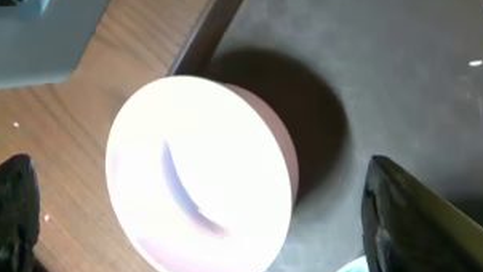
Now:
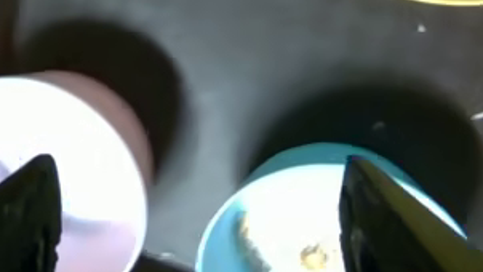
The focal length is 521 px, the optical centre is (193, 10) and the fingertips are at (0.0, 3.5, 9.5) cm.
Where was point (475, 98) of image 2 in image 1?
out of view
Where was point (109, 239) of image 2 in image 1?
[240, 247]
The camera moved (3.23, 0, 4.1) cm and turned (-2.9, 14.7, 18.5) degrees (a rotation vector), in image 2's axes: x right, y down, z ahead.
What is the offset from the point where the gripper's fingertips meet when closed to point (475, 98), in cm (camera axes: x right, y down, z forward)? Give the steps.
Match in image 1: out of view, so can't triangulate
Estimated depth ≈ 23.7 cm
Right of the camera ≈ 13.0 cm
Down from the camera ≈ 4.0 cm
From the fingertips = (right, down, depth) - fingertips = (13.0, 4.0, 23.7) - (0.0, 3.5, 9.5) = (13.0, 0.5, 14.2) cm
Between the fingers? no
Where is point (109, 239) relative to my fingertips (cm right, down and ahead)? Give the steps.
Match in image 1: (240, 247)
Lens distortion: small
Without the rotation = (240, 247) rotated by (2.9, -14.7, -18.5) degrees = (175, 209)
Shift in x = 175 - 109 = 66 px
Pixels from centre = 175 - 193 = -18 px
Depth = (focal length × move right - pixels from centre × move ahead) / shift = (521 × 3.23 - (-18) × 4.1) / 66 = (1682.83 - (-73.8)) / 66 = 1756.63 / 66 = 26.6 cm
Right of the camera = (x - centre x) × depth / focal length = (109 - 193) × 26.6 / 521 = -4.3 cm
Down from the camera = (y - centre y) × depth / focal length = (239 - 10) × 26.6 / 521 = 11.7 cm
From the fingertips = (right, down, depth) - fingertips = (-4.3, 11.7, 26.6) - (0.0, 3.5, 9.5) = (-4.3, 8.2, 17.1) cm
Between the fingers? no
